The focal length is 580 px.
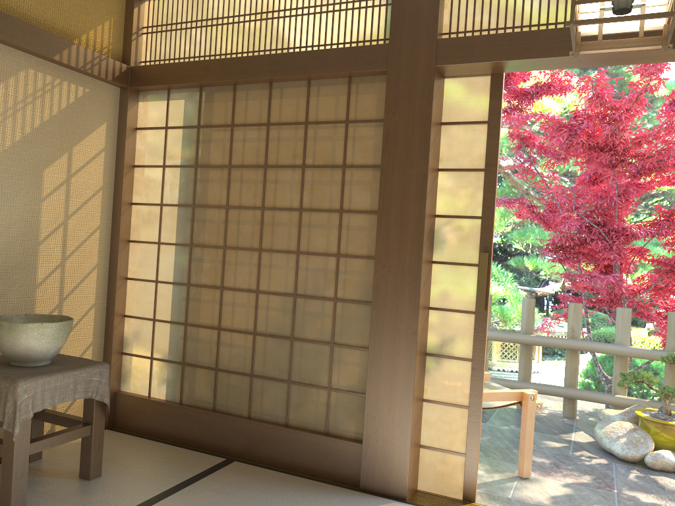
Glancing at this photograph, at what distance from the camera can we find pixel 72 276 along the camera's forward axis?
3.58 m

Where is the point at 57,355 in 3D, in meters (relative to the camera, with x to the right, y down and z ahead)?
(-1.50, 0.55, 3.13)

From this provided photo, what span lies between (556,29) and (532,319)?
324 cm

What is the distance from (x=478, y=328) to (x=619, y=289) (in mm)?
3021

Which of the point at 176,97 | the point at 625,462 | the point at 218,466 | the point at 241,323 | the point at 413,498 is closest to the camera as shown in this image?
the point at 413,498

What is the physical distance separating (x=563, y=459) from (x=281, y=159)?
9.34 ft

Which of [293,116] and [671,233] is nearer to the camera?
[293,116]

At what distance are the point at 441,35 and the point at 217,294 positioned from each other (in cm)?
197

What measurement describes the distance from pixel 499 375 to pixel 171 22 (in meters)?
7.00

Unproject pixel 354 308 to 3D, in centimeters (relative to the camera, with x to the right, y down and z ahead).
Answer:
(9, 31, 323)

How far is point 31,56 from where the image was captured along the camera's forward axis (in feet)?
10.6

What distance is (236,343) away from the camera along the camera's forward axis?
11.6 ft

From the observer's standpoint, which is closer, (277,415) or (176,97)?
(277,415)

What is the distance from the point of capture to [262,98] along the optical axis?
3.50 m

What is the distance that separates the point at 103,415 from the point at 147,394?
0.79m

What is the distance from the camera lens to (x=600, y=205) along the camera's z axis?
18.9ft

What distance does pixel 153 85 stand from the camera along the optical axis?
373 centimetres

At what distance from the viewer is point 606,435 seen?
171 inches

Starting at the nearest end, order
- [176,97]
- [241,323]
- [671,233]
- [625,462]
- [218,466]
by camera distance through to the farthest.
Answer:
1. [218,466]
2. [241,323]
3. [176,97]
4. [625,462]
5. [671,233]

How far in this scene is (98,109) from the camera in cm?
369

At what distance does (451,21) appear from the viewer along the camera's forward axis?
9.96ft

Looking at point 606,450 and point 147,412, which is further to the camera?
point 606,450

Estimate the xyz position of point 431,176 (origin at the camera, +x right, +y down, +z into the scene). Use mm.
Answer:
(488, -395, 3036)
